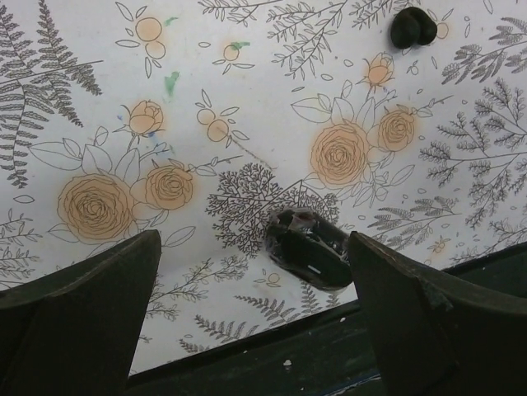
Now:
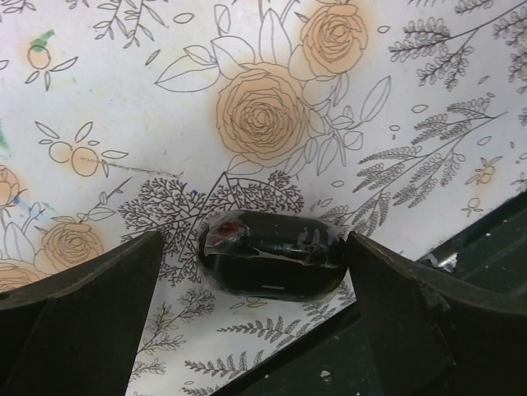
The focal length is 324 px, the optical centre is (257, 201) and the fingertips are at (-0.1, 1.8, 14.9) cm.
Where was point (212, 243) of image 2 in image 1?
[295, 222]
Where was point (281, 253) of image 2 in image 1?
[331, 247]
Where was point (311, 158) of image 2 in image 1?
[354, 194]
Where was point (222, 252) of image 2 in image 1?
[297, 231]
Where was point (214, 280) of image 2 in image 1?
[271, 251]
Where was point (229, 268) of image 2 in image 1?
[295, 244]
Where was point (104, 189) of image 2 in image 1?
[219, 155]
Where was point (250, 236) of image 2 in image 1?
[318, 227]
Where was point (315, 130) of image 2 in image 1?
[364, 178]
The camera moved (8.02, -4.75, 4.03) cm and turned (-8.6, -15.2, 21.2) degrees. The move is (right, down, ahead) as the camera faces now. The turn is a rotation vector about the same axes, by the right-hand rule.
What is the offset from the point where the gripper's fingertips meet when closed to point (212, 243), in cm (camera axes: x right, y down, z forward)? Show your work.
Match in image 1: (295, 222)
Lens distortion: small
Corrected for the turn = (295, 222) rotated by (8.6, 15.2, -21.2) degrees = (382, 141)
Disparity in x = 382 - 212 = 170 px
Pixels from centre = 382 - 257 = 125 px
Depth = (focal length · move right - pixels from centre · move ahead) / disparity = (324 · 8.02 - 125 · 4.03) / 170 = (2598.48 - 503.75) / 170 = 2094.73 / 170 = 12.3 cm
Right of the camera = (x - centre x) · depth / focal length = (212 - 257) · 12.3 / 324 = -1.7 cm
Down from the camera = (y - centre y) · depth / focal length = (243 - 201) · 12.3 / 324 = 1.6 cm
From the fingertips = (right, down, depth) - fingertips = (-1.7, 1.6, 12.3) - (-0.1, 1.8, 14.9) = (-1.6, -0.2, -2.6) cm
Is that point where the fingertips would close? no
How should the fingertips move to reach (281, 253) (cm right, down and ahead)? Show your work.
Match in image 1: (331, 247)
Lens distortion: small
Corrected for the turn = (331, 247) rotated by (8.6, 15.2, -21.2) degrees = (431, 151)
Disparity in x = 431 - 281 = 150 px
Pixels from centre = 431 - 257 = 174 px
Depth = (focal length · move right - pixels from centre · move ahead) / disparity = (324 · 8.02 - 174 · 4.03) / 150 = (2598.48 - 701.22) / 150 = 1897.26 / 150 = 12.6 cm
Right of the camera = (x - centre x) · depth / focal length = (281 - 257) · 12.6 / 324 = 0.9 cm
Down from the camera = (y - centre y) · depth / focal length = (253 - 201) · 12.6 / 324 = 2.0 cm
From the fingertips = (right, down, depth) - fingertips = (0.9, 2.0, 12.6) - (-0.1, 1.8, 14.9) = (1.0, 0.2, -2.3) cm
Is that point where the fingertips would close? maybe
